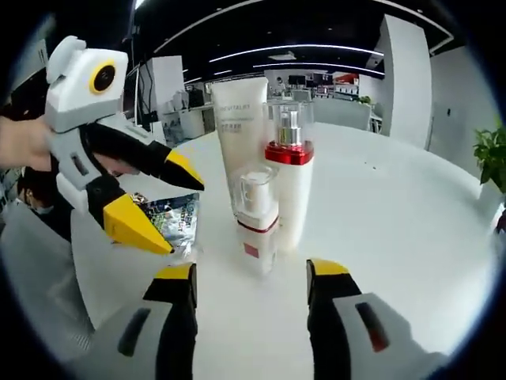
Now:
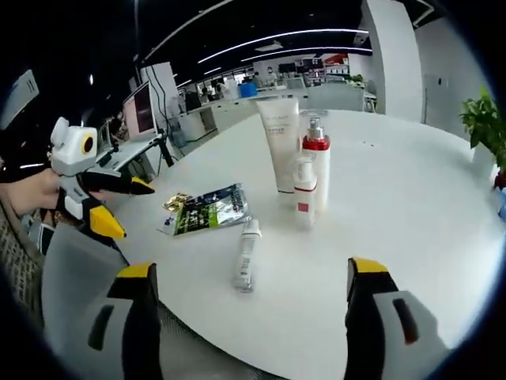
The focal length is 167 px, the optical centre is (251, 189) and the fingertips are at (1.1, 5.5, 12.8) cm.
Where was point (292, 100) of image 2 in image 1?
[261, 82]
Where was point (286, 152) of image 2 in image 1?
[242, 161]
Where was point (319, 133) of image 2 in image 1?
[295, 135]
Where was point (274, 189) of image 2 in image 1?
[230, 210]
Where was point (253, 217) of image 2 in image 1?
[196, 242]
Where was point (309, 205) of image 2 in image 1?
[260, 249]
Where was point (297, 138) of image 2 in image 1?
[260, 142]
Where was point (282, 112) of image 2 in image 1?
[242, 98]
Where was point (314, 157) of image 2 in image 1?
[274, 174]
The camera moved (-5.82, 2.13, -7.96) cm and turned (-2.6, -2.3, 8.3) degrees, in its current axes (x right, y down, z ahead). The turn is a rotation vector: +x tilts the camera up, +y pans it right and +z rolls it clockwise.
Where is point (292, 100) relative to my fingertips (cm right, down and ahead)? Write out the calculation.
Match in image 1: (261, 82)
Lens distortion: too large to triangulate
Depth by eye ≈ 19.8 cm
Right of the camera ≈ 5.6 cm
Down from the camera ≈ -12.1 cm
From the fingertips = (right, down, depth) - fingertips = (5.6, -12.1, 19.8) - (1.1, 5.5, 12.8) = (4.5, -17.6, 7.0) cm
Between the fingers? no
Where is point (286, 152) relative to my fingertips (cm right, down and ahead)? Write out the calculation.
Match in image 1: (242, 161)
Lens distortion: small
Corrected for the turn = (242, 161) rotated by (2.6, 2.3, -8.3) degrees = (244, 154)
Disparity in x = 244 - 286 = -42 px
Pixels from centre = 244 - 251 = -7 px
Depth = (focal length · move right - pixels from centre · move ahead) / disparity = (167 · (-5.82) - (-7) · (-7.96)) / (-42) = (-971.94 - 55.72) / (-42) = -1027.66 / (-42) = 24.5 cm
Right of the camera ≈ 5.3 cm
Down from the camera ≈ -5.6 cm
From the fingertips = (right, down, depth) - fingertips = (5.3, -5.6, 24.5) - (1.1, 5.5, 12.8) = (4.2, -11.1, 11.7) cm
Between the fingers? no
